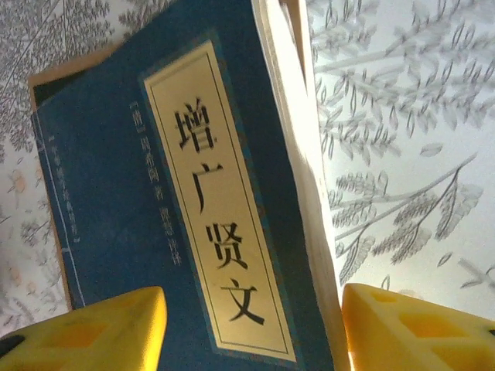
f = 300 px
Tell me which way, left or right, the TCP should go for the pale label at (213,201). left
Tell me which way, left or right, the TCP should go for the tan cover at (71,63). left
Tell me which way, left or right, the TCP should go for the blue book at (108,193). left
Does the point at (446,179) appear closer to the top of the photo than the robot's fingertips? yes
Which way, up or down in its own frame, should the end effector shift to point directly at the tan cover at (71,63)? up
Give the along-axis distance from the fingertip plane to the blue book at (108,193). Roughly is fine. approx. 4cm
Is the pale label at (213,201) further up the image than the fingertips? yes
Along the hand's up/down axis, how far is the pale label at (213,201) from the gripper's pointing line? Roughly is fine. up: 3cm
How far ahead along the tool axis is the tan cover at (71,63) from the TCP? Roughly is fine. approx. 8cm
